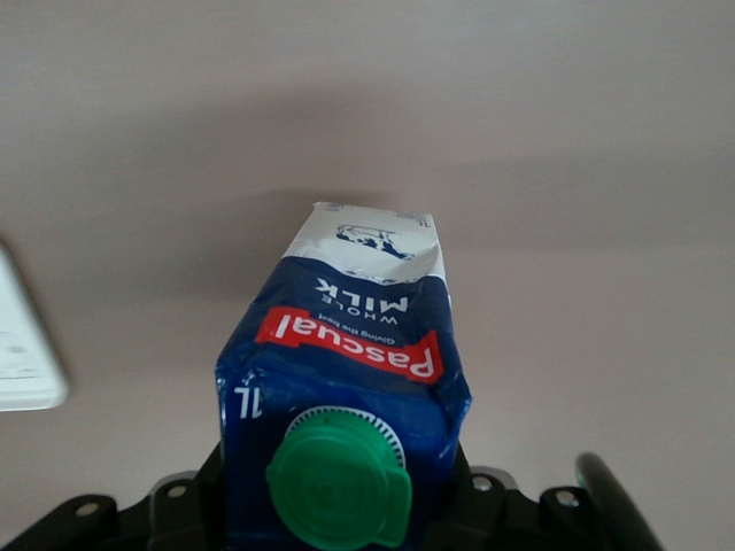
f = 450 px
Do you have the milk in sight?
yes

